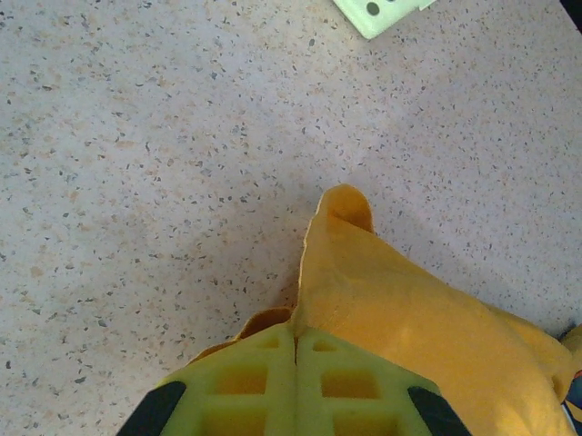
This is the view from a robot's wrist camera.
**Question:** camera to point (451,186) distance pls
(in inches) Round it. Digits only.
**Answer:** 11

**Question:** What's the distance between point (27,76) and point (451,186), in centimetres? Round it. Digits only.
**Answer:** 27

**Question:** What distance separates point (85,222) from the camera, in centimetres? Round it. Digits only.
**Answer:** 16

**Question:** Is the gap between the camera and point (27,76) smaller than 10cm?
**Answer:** no

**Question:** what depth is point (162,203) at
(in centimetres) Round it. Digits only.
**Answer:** 18

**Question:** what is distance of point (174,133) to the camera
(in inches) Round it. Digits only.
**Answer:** 7

